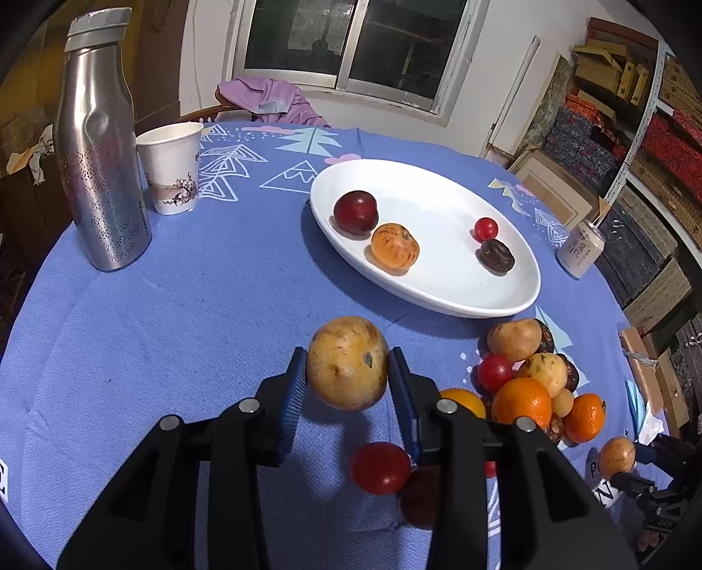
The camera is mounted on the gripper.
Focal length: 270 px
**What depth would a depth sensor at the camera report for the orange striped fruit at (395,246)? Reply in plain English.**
The distance between the lens and the orange striped fruit at (395,246) is 0.20 m.

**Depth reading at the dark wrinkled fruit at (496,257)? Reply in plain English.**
The z-distance from the camera to the dark wrinkled fruit at (496,257) is 0.25 m.

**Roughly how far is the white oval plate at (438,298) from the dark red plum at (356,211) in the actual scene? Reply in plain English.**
A straight line from the white oval plate at (438,298) to the dark red plum at (356,211) would be 0.10 m long.

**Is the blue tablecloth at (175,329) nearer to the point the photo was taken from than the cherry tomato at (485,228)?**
Yes.

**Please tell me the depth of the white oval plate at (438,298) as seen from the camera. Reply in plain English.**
In camera coordinates, the white oval plate at (438,298) has a depth of 0.17 m.

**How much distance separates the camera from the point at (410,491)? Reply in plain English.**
The distance between the lens and the point at (410,491) is 0.10 m.

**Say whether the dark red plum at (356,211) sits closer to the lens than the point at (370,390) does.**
No.

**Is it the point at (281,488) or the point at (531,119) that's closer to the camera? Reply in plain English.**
Between the point at (281,488) and the point at (531,119), the lens is nearest to the point at (281,488).

